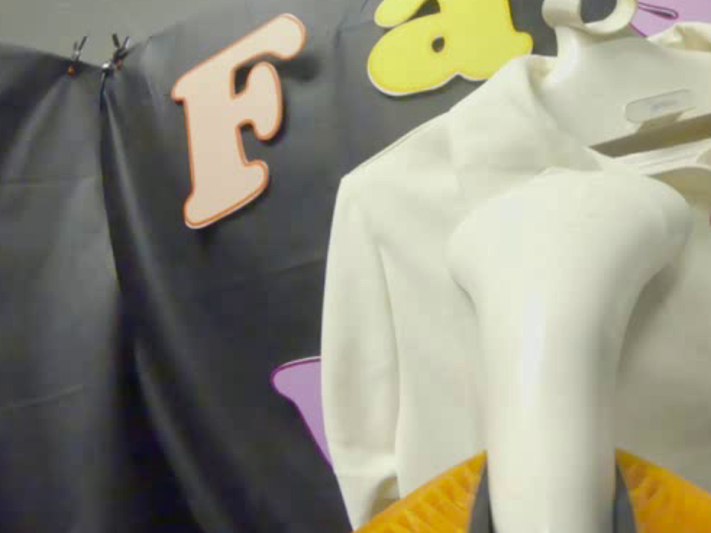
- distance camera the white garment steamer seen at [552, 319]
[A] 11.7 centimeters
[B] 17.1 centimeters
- [A]
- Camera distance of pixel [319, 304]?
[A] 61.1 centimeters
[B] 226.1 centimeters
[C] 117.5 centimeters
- [A]
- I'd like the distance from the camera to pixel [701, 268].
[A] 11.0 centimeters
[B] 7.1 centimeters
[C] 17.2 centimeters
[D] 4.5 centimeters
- [C]
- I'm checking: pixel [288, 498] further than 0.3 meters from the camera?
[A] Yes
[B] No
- [A]
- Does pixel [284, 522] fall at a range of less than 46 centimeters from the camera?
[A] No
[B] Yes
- [A]
